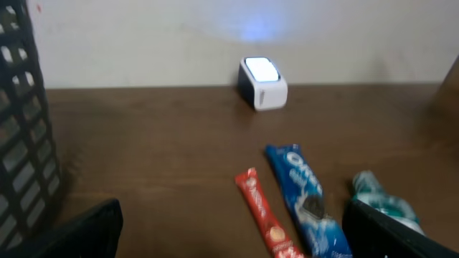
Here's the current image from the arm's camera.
Aligning the claw with the blue Oreo packet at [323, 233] in the gripper frame takes 10 centimetres to the right and 14 centimetres down.
The lateral shift required before the jaws line up with the bottle at [371, 196] is 18 centimetres to the right.
Projected onto the approach axis, the distance from the fingertips to the bottle at [371, 196] comes to 16 centimetres.
